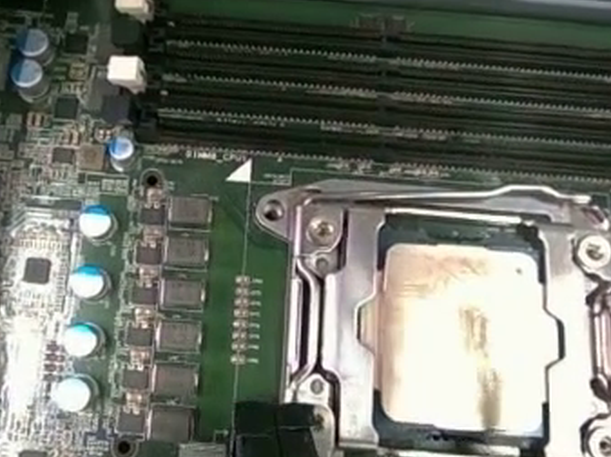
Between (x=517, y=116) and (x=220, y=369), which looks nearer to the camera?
(x=220, y=369)

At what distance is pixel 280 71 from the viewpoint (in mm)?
193

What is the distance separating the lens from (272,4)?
198 mm

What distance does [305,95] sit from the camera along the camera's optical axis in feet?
0.631

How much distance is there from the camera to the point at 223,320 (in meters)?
0.182

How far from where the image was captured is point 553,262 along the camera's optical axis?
0.189m

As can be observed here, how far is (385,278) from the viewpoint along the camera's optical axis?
183 millimetres

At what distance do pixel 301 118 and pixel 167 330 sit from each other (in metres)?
0.066

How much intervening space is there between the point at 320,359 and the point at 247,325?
0.064 feet

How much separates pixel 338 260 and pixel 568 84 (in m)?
0.082

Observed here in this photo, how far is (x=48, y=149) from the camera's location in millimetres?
183

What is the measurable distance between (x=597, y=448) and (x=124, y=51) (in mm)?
153

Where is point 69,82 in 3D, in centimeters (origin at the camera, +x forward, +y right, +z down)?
(18.7, -6.4, -3.9)

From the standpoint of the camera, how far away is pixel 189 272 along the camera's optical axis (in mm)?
182

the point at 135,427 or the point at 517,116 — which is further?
the point at 517,116

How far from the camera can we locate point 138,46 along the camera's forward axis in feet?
0.572

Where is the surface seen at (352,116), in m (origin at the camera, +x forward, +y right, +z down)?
(0.194, 0.012, -0.030)

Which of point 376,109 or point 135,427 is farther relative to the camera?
point 376,109

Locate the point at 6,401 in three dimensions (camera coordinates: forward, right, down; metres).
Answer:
(0.172, -0.072, 0.042)

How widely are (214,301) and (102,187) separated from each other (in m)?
0.042

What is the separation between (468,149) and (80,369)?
0.378 feet
